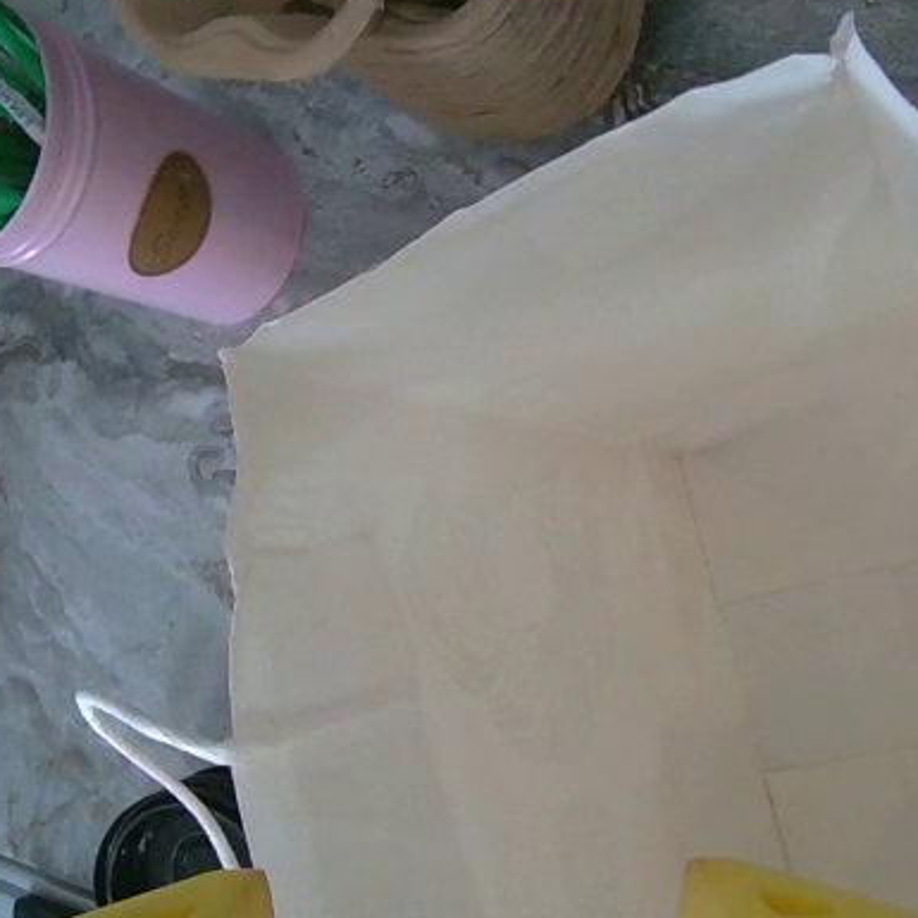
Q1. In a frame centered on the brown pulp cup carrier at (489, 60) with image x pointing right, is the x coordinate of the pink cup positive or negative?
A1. Negative.

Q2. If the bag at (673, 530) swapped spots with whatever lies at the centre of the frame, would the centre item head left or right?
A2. Right.

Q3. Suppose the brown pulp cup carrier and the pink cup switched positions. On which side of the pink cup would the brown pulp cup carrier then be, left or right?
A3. Left.

